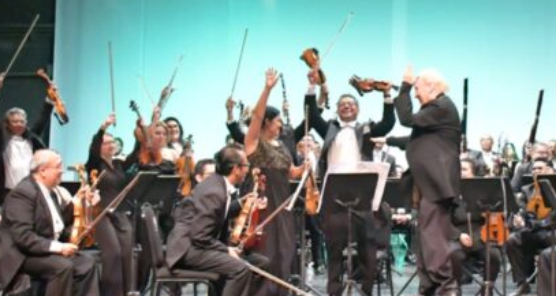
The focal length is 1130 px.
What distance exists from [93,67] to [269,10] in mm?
2229

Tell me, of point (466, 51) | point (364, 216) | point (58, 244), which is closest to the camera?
point (58, 244)

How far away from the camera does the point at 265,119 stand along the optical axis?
26.2ft

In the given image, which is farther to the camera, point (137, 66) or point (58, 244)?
point (137, 66)

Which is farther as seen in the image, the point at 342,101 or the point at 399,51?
the point at 399,51

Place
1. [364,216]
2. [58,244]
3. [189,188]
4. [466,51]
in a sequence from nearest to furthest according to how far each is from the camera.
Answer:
[58,244]
[364,216]
[189,188]
[466,51]

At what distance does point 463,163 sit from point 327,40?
4.09m

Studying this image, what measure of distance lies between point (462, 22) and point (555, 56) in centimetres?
117

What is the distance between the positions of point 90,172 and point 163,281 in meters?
1.54

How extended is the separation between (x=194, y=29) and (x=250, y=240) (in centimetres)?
648

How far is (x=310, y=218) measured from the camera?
10.3 meters

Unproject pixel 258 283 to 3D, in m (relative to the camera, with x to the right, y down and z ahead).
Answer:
(-0.13, 0.91, 7.59)

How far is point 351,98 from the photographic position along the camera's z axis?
8358 mm

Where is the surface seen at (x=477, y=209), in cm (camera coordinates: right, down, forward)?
(148, 46, 842)

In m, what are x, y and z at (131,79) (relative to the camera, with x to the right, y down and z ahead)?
(-1.75, -0.82, 13.51)

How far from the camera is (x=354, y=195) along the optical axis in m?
7.35

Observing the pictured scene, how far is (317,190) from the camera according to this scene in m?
8.30

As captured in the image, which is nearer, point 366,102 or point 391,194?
point 391,194

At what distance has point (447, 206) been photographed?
6878 mm

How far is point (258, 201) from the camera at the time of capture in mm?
7394

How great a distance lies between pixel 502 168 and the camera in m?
8.34

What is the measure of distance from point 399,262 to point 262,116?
218 inches

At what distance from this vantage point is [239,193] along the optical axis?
7.97 m
